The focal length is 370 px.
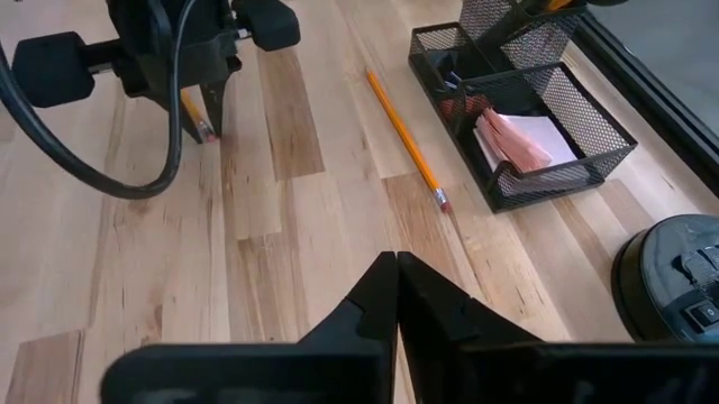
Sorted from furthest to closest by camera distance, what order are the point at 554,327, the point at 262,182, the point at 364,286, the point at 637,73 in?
the point at 637,73 > the point at 262,182 > the point at 554,327 > the point at 364,286

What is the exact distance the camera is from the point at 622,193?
0.307m

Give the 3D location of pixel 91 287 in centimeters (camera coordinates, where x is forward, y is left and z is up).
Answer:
(25.3, 19.3, -6.0)

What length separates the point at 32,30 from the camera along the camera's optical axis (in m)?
0.410

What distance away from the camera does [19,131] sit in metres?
0.330

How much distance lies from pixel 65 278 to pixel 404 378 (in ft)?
0.808

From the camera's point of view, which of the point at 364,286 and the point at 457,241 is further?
the point at 457,241

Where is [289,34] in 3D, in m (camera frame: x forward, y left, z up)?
(0.240, 0.051, 0.112)

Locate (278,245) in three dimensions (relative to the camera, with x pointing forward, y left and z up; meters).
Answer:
(0.274, 0.066, -0.032)

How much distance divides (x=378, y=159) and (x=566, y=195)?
0.162 metres

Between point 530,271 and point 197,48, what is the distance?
0.277 m

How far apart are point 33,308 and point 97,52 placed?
0.177 meters

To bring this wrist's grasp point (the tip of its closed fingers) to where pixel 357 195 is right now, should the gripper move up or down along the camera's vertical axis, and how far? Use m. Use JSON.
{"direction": "up", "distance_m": 0.024}

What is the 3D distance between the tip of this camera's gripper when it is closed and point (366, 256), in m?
0.163

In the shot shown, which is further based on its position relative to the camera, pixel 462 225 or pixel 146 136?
pixel 146 136

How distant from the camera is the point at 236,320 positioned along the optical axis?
0.797 feet

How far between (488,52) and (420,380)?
0.334m

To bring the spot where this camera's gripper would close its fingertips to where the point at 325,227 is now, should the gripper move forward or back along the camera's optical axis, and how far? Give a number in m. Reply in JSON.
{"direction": "forward", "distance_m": 0.174}

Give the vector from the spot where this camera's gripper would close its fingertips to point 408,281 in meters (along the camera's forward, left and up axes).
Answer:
(-0.025, 0.001, 0.000)

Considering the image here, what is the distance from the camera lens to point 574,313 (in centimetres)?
25.0

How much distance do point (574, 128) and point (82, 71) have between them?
0.378m

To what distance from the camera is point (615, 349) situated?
3.5 centimetres

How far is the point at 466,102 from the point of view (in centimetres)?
31.0

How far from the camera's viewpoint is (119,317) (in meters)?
0.242

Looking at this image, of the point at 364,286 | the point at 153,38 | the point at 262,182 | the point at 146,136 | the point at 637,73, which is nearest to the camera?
the point at 364,286

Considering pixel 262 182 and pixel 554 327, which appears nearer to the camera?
pixel 554 327

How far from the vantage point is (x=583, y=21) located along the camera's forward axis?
41.4 cm
